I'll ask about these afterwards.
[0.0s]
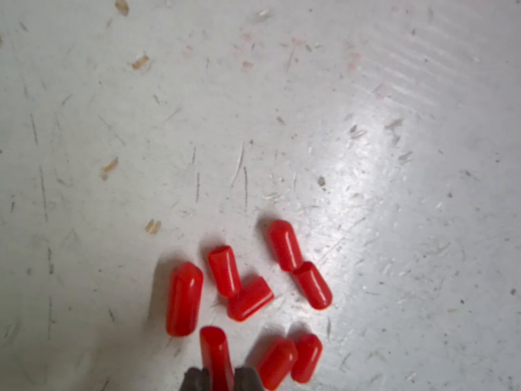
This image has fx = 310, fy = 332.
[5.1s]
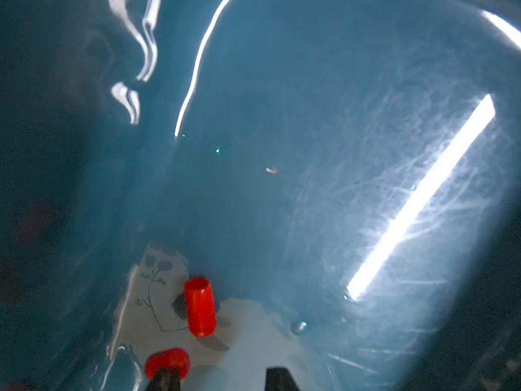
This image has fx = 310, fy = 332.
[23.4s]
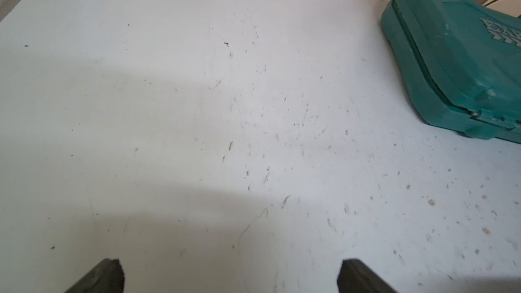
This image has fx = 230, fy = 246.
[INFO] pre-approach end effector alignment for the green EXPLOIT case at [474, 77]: 20 cm to the right; 5 cm up
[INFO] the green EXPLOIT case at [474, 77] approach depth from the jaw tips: 13 cm
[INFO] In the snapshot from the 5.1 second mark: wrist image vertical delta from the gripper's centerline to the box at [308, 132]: 6 cm up
